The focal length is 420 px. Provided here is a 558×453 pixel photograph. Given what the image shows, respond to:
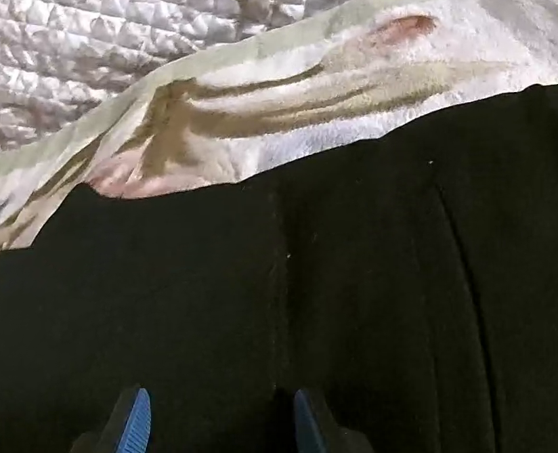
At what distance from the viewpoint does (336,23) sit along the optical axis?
13.42 inches

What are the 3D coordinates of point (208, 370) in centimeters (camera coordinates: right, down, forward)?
(-2.4, 4.9, 13.5)

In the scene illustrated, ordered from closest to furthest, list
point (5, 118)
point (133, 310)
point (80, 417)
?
point (80, 417)
point (133, 310)
point (5, 118)

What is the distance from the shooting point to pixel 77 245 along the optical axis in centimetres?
21.9

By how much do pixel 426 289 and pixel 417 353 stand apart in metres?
0.021

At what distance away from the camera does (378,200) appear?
0.155 meters

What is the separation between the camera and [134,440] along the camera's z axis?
8.8cm

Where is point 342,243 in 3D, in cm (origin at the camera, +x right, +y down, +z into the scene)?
(2.3, 0.6, 14.8)

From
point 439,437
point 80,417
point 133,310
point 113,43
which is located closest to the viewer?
point 439,437

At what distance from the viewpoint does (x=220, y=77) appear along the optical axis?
1.128ft

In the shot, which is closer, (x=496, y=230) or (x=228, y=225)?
(x=496, y=230)

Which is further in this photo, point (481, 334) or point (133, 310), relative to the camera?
point (133, 310)

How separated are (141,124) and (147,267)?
18.8cm

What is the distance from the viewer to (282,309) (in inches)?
5.55

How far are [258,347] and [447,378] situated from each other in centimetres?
6.3

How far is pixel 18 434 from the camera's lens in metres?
0.147

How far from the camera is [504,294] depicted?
0.346 feet

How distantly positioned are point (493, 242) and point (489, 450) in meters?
0.063

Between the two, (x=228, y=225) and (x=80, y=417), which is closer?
(x=80, y=417)

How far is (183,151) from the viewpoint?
284mm

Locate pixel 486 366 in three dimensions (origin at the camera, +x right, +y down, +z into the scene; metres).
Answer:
(0.055, 0.034, 0.094)

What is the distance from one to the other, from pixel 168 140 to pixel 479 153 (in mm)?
228

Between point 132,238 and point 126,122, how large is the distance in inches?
6.97
